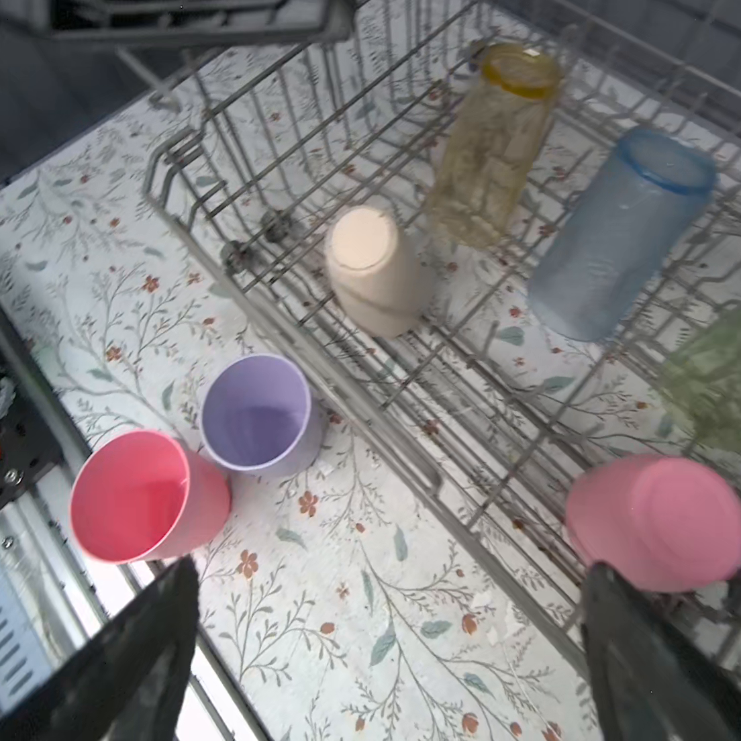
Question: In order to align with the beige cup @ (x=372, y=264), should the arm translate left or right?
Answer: left

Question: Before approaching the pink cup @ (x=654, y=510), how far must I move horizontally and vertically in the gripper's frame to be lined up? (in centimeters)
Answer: 13.6cm to the right, 9.8cm down

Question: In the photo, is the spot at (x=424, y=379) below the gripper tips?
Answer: no

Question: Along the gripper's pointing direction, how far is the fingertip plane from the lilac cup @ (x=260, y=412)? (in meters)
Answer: around 0.253m

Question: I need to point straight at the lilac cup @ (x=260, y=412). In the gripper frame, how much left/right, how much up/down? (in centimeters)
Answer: 11.8cm to the left, 14.3cm down

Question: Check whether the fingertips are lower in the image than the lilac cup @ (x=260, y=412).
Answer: yes

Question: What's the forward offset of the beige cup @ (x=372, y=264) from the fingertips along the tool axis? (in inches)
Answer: around 9.0in

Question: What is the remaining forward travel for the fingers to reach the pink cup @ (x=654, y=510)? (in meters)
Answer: around 0.112m

